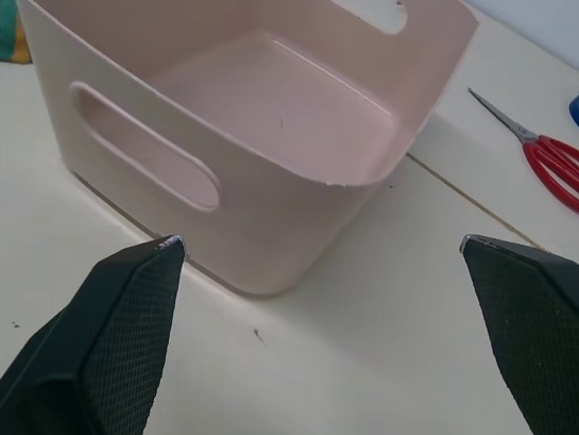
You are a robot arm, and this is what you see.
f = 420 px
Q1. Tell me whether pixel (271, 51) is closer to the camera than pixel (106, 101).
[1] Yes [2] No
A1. [2]

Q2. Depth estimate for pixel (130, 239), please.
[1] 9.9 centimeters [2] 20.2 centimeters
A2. [2]

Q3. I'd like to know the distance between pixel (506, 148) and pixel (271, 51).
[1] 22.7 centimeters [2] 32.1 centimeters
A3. [1]

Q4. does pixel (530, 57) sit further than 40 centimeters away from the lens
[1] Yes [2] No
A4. [1]

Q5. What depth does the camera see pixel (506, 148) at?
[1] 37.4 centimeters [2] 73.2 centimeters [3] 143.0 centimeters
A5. [1]

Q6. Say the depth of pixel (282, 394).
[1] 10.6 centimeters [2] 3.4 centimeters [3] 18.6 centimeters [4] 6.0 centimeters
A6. [3]

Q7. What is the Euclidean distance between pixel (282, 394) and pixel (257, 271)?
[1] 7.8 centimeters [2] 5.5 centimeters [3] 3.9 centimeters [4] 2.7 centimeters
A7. [2]

